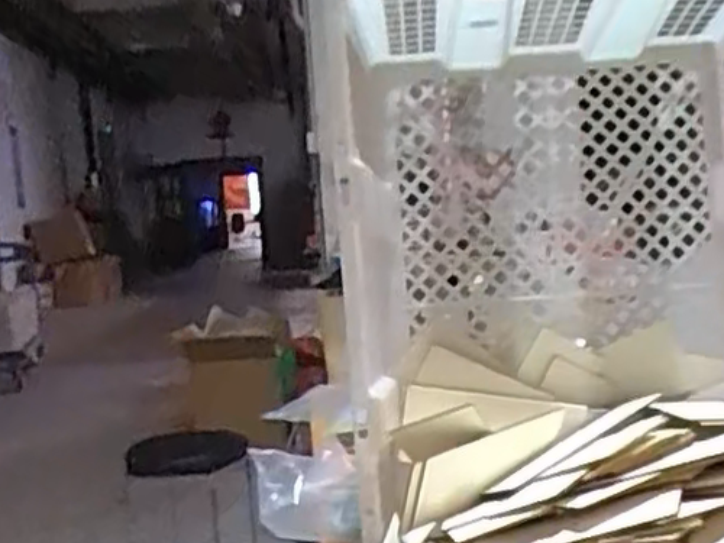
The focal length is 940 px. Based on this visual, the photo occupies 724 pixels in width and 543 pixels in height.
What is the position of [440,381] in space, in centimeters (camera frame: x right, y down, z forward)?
(6.5, 9.1, 77.2)

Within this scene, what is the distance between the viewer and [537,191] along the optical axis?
2.706 feet

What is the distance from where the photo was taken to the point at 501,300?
0.82m

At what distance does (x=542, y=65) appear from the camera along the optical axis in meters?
0.83

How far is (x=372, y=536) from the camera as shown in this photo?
2.099ft

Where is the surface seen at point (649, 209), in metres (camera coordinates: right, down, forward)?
(0.257, -0.056, 0.829)

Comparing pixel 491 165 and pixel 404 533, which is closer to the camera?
pixel 404 533

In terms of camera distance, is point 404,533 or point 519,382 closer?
point 404,533

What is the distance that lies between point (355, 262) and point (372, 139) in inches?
7.75

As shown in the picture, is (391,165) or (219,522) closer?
(391,165)

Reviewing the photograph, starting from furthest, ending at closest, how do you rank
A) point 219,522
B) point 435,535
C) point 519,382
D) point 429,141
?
point 219,522 > point 429,141 > point 519,382 > point 435,535

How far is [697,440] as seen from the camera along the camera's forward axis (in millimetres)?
617

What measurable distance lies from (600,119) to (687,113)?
0.08 meters

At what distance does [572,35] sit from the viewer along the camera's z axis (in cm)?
81.7

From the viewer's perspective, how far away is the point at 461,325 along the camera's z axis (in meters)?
0.82

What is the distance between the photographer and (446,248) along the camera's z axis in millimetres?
835

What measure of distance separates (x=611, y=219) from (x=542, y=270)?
0.259ft

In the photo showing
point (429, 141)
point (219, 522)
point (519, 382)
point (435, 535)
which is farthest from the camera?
point (219, 522)

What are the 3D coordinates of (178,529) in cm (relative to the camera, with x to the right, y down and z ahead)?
(-47.6, 67.3, 248.2)

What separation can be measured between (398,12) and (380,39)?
5.9cm

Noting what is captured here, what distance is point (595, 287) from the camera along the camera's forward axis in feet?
2.68

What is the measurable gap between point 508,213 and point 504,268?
0.05m

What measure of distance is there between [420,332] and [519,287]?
0.10 m
